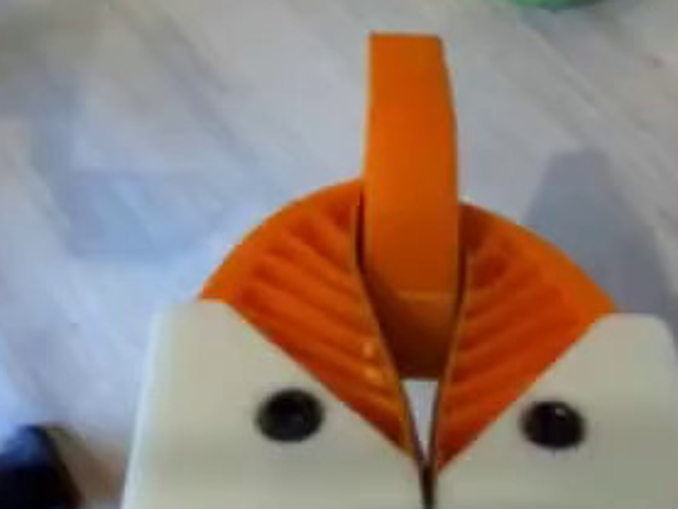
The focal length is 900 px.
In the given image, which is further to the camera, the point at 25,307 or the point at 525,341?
the point at 25,307

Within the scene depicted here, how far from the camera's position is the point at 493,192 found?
0.351m

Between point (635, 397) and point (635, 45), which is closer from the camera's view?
point (635, 397)

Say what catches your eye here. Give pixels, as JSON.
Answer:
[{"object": "small orange wedge", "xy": [405, 184]}]

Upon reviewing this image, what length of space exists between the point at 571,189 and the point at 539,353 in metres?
0.193

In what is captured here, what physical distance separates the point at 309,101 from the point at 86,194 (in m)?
0.125

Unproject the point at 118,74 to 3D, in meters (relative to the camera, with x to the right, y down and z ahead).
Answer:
(-0.106, -0.088, 0.438)

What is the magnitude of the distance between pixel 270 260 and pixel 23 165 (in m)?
0.324

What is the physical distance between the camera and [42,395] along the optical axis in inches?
17.45

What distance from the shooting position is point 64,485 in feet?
1.410

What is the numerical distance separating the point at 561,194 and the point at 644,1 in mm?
81

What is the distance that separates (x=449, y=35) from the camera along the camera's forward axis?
1.195ft

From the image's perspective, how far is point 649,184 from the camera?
0.325 meters

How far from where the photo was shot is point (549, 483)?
0.130m

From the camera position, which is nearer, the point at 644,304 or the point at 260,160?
the point at 644,304

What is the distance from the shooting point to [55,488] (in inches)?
16.79

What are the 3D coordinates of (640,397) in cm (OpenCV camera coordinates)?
(4.9, 2.3, 14.5)

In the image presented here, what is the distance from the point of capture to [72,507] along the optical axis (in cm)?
42.9
